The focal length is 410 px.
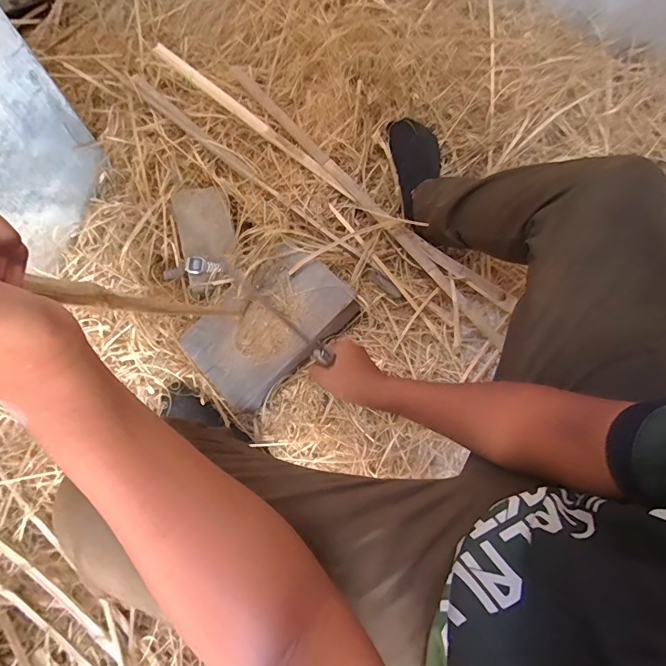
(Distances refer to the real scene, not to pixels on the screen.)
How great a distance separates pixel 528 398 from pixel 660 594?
210 mm

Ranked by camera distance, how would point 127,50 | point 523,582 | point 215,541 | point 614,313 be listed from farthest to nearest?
point 127,50 → point 614,313 → point 523,582 → point 215,541

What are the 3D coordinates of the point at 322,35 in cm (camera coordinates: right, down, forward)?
(-2.1, -56.5, 77.1)

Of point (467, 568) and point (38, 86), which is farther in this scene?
point (38, 86)

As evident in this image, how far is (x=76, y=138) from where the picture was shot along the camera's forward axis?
28.27 inches

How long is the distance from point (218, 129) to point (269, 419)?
59.7cm

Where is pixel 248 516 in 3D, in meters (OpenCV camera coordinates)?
(-0.053, 0.114, 0.254)

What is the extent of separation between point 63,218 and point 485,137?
825mm

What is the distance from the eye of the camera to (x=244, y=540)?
24.5 centimetres

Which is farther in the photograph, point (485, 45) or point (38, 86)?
point (485, 45)

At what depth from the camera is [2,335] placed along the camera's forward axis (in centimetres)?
17.2

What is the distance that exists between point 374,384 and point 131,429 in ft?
1.121

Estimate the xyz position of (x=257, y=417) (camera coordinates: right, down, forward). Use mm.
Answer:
(-136, 151, 731)

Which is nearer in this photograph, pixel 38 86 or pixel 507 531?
pixel 507 531

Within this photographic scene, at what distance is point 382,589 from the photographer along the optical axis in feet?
1.081

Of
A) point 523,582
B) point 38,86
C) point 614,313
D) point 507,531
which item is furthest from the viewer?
point 38,86

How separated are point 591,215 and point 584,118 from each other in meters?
0.540

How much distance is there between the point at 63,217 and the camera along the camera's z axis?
75.4 cm

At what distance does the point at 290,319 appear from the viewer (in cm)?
69.5

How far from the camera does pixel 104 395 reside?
0.220 m

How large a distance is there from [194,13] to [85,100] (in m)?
0.345

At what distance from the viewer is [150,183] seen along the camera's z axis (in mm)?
810

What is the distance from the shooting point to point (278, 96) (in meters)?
0.837
